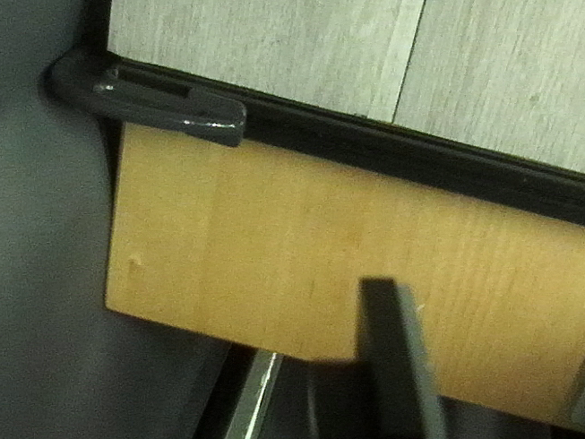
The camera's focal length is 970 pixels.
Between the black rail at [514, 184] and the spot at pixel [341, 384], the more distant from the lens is the black rail at [514, 184].
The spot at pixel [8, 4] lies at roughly 44.8 centimeters from the camera.
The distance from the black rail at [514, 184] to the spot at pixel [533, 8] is 8.7 centimeters.
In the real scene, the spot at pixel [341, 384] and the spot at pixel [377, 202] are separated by 40.6 centimeters, point to point.
